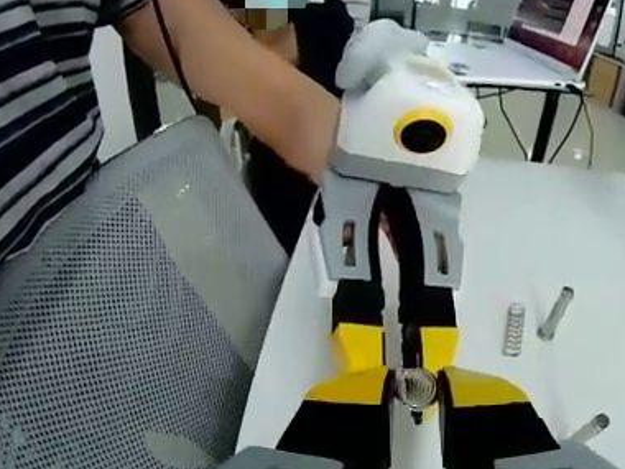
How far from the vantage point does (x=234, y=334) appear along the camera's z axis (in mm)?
293

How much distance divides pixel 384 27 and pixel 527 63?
62.9 centimetres

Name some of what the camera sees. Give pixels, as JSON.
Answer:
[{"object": "grey mesh chair", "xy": [112, 397]}]

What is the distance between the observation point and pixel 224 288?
0.971ft

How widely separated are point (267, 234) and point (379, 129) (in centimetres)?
23.0

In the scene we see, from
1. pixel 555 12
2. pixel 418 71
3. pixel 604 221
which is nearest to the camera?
pixel 418 71

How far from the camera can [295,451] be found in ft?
0.227

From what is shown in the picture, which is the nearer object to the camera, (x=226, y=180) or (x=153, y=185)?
(x=153, y=185)

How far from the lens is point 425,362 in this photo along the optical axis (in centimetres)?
15.2

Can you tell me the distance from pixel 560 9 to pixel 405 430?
79.2 cm

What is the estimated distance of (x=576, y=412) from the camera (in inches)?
7.65

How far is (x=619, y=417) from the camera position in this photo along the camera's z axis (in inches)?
6.91

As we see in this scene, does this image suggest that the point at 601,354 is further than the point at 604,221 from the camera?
No

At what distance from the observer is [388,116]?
150 mm

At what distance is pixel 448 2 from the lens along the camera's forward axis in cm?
407.2

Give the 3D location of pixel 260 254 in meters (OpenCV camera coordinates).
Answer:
(-0.053, 0.019, 0.349)

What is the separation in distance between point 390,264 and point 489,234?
14.6 cm

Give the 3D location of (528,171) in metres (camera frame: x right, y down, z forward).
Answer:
(0.392, -0.118, 0.546)
